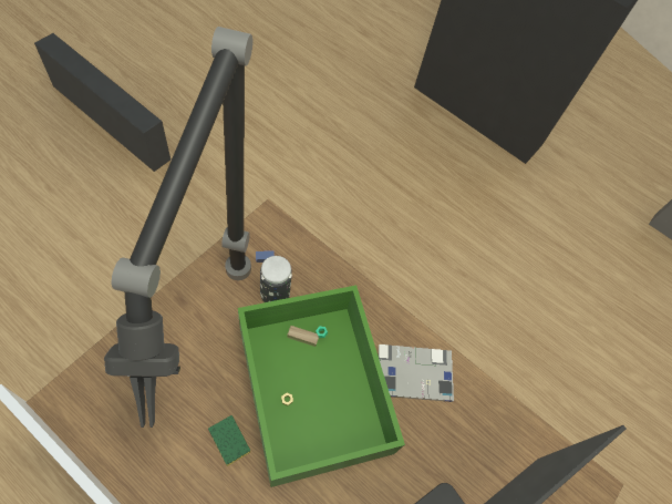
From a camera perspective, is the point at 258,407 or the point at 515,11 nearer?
the point at 258,407

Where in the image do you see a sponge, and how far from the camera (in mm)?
(229, 440), 1296 mm

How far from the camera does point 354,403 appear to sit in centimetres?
139.1

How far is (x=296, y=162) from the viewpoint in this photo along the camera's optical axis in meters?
2.568

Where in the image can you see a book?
(417,372)

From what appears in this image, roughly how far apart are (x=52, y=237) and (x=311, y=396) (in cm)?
143.2

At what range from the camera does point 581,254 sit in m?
2.497

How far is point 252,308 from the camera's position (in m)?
1.359

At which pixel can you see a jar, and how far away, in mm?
[275, 279], 1368 mm

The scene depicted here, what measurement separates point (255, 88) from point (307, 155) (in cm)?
47.5

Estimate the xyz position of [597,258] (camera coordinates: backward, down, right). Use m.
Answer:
(-2.494, 0.030, 1.166)

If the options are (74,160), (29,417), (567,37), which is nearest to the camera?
(29,417)

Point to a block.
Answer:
[302,336]

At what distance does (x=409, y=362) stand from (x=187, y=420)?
0.563 m

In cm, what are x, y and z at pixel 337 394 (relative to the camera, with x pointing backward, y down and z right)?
(-139.7, 35.5, 0.3)

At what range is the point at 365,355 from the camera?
139.7 centimetres

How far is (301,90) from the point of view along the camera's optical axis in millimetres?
2788

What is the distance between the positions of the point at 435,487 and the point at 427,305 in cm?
104.4

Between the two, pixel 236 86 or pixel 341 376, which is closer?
pixel 236 86

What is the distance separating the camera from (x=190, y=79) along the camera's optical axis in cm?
274.2

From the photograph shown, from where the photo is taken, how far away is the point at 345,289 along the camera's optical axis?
1.411m
